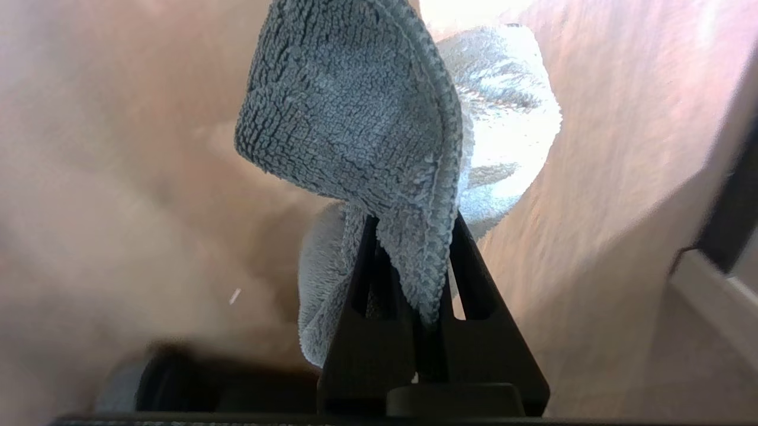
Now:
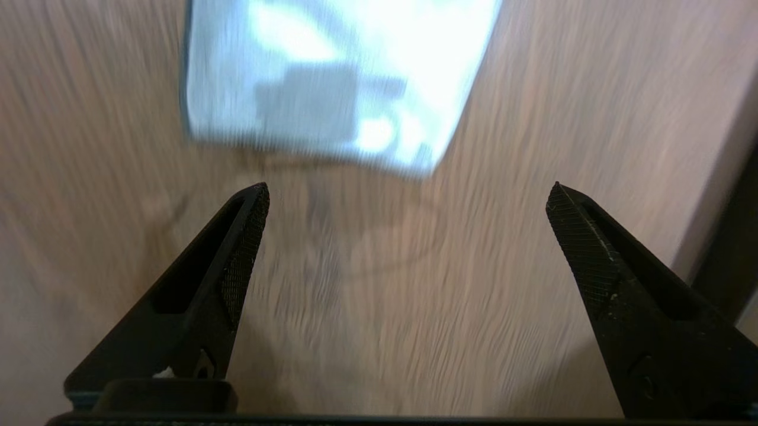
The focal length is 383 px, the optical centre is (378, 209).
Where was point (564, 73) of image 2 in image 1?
out of view
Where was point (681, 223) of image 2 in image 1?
[727, 112]
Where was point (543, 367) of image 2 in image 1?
[584, 266]
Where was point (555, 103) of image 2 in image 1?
out of view
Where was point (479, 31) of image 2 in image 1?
out of view
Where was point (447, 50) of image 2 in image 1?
out of view
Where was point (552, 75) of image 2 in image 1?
out of view
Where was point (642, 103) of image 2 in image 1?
out of view
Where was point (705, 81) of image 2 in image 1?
out of view
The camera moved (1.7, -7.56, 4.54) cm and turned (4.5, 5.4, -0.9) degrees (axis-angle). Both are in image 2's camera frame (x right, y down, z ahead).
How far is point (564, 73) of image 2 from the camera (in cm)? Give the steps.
Match in image 1: out of view, so can't triangulate
Estimated depth: about 29.3 cm
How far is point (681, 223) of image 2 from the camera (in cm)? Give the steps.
Match in image 1: (727, 112)
Lens distortion: too large to triangulate
Estimated depth: about 37.1 cm
